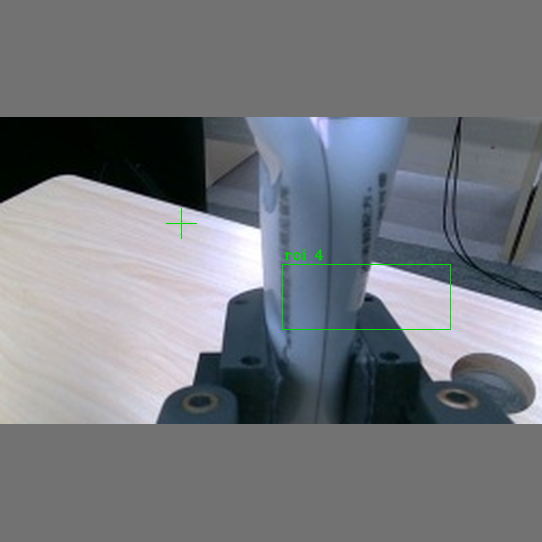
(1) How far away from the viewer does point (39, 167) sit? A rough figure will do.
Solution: 116 cm
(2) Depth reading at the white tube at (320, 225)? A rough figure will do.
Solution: 7 cm
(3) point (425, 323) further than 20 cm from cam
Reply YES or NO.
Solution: YES
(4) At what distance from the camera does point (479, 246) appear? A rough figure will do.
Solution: 146 cm
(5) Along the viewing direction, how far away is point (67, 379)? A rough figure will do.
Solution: 32 cm
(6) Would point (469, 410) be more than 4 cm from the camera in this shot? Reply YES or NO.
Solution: YES
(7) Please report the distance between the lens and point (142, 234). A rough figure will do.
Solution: 47 cm
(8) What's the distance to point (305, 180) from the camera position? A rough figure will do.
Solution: 7 cm
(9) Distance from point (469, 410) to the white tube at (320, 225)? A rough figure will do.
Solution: 3 cm
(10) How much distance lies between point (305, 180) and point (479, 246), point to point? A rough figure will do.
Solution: 153 cm
